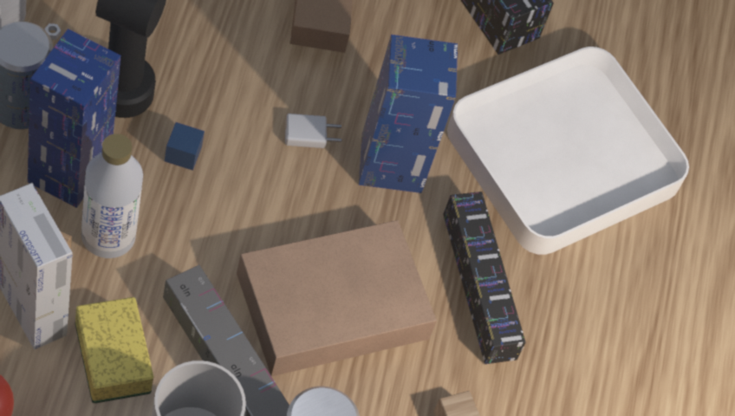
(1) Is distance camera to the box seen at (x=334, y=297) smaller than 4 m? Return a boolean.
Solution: true
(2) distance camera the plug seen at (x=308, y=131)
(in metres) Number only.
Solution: 2.25
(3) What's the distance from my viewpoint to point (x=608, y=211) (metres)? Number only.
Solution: 2.28
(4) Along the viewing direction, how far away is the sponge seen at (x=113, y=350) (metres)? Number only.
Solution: 2.05
